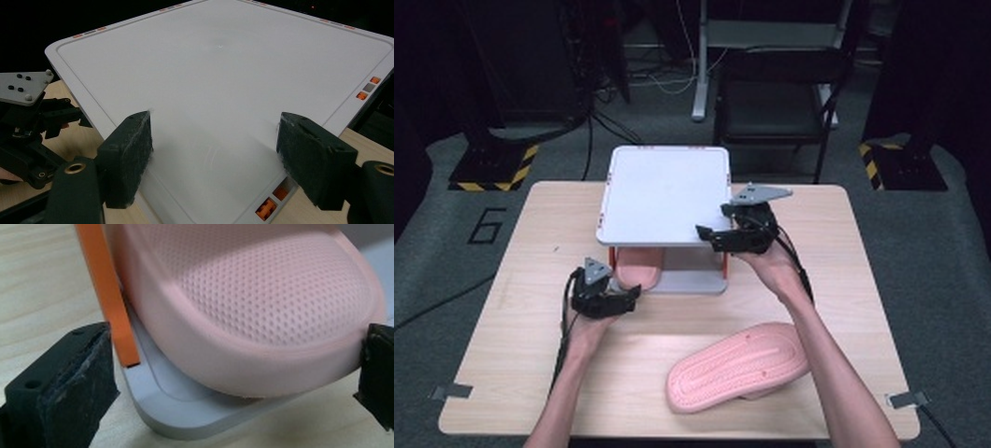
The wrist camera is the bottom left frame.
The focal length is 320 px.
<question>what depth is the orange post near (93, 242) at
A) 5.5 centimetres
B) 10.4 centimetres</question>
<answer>B</answer>
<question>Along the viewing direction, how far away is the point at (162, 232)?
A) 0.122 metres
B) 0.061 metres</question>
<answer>A</answer>
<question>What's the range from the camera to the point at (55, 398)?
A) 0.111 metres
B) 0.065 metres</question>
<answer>B</answer>
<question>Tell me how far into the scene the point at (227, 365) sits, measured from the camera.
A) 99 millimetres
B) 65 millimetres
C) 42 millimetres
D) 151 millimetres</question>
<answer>A</answer>
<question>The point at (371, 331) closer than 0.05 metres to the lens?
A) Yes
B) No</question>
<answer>B</answer>
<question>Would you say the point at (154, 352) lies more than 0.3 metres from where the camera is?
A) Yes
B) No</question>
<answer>B</answer>
